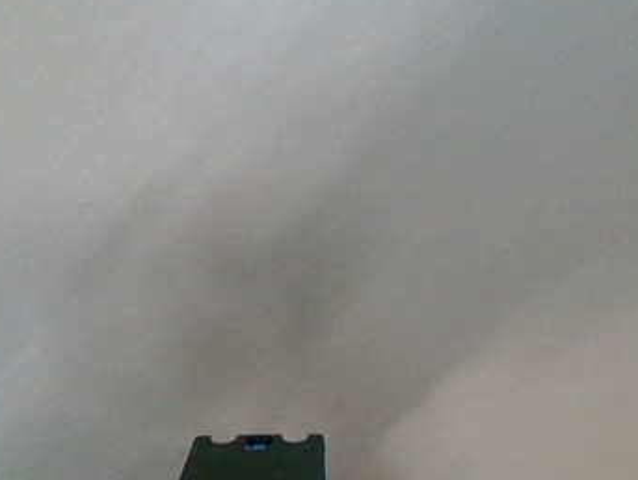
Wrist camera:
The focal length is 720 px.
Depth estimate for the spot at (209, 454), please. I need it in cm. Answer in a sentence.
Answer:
The camera's distance to the spot at (209, 454) comes out to 13.9 cm.
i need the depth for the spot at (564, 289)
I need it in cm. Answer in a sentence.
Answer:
Looking through the camera, the spot at (564, 289) is about 20.6 cm away.
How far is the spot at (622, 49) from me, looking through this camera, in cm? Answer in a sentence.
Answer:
The distance between the lens and the spot at (622, 49) is 19.7 cm.
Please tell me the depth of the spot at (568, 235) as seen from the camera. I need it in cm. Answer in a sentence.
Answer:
The camera is separated from the spot at (568, 235) by 20.3 cm.
